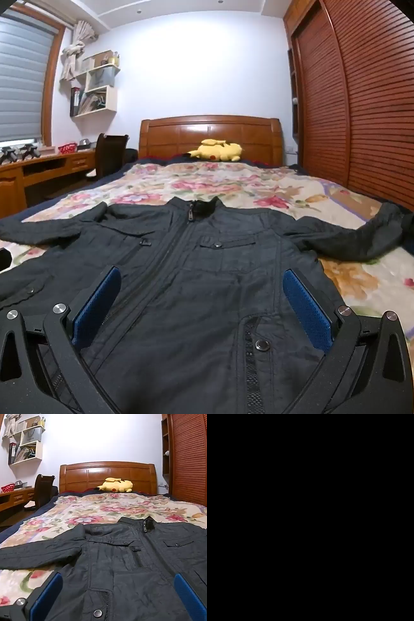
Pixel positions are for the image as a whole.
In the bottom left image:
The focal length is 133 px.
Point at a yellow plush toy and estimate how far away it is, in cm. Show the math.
Position in the image: (116, 485)
Opposite edges: (102, 483), (132, 487)
Apparent size = √((132 - 102)² + (487 - 483)²) = 30 px
True size ≈ 38.9 cm
Depth = focal length × true size / apparent size = 133 × 38.9 / 30 = 172.5 cm
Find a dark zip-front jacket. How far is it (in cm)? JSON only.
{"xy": [130, 564], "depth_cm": 31.1}
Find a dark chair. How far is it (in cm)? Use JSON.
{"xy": [42, 490], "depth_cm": 114.5}
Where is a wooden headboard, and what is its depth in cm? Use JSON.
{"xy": [108, 475], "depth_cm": 175.0}
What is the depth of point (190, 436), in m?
0.996
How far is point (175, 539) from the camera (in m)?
0.447
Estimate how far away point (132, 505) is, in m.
1.128
